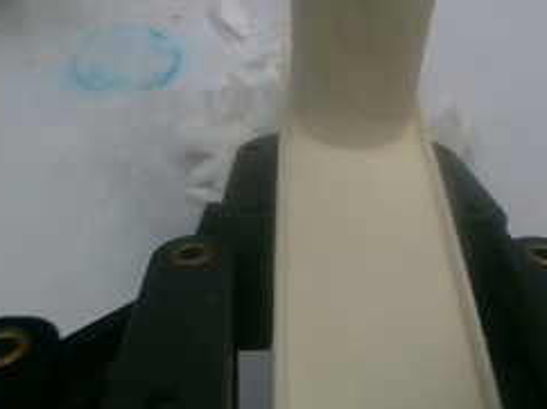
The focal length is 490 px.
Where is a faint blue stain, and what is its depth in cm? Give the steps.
Location: (127, 57)
Opposite edges: (71, 58), (181, 58)
Span in pixels = 181 - 71 = 110 px
Real span: about 5.0 cm
Depth = focal length * real span / span in pixels = 490 * 5.0 / 110 = 22.3 cm
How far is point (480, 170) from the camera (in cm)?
20.7
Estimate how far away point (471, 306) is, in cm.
7.0
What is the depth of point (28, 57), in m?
0.222
